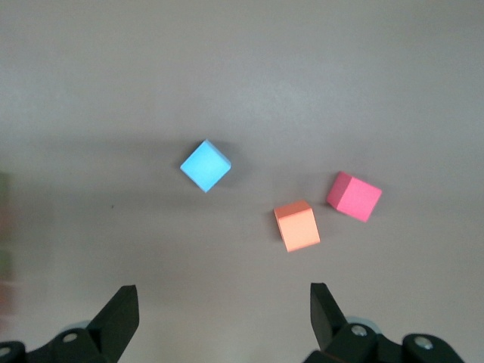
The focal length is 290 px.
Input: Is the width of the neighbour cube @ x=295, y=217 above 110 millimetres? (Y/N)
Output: N
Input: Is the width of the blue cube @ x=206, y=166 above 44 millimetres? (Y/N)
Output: Y
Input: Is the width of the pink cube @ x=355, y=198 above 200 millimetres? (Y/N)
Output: N
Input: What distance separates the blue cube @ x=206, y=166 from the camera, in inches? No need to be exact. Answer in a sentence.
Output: The estimated depth of the blue cube @ x=206, y=166 from the camera is 19 inches.
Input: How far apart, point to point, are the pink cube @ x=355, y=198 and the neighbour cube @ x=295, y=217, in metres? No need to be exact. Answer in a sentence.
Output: The pink cube @ x=355, y=198 and the neighbour cube @ x=295, y=217 are 0.11 metres apart.
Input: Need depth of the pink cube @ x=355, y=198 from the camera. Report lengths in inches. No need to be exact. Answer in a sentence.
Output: From the viewpoint of this photo, the pink cube @ x=355, y=198 is 20 inches away.
